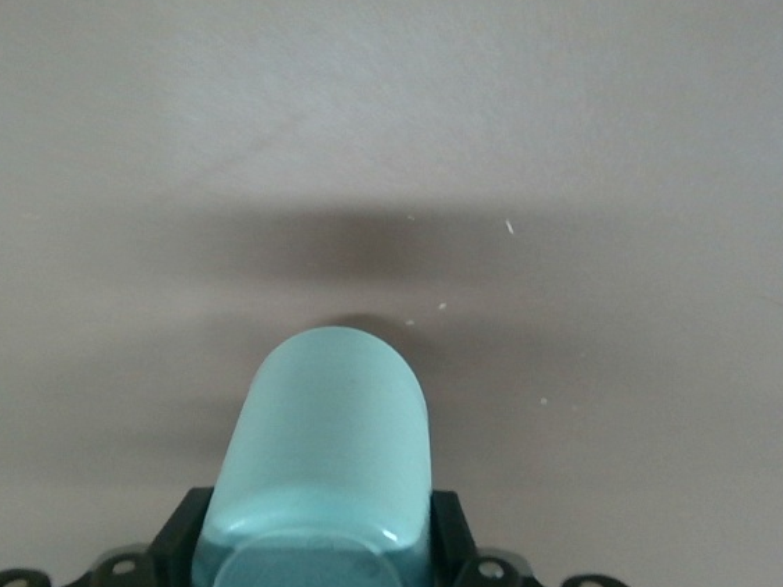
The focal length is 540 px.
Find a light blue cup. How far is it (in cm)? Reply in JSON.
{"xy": [310, 561], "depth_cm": 11.8}
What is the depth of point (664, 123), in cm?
20.4
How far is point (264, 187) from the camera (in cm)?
21.4
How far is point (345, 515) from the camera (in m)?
0.119
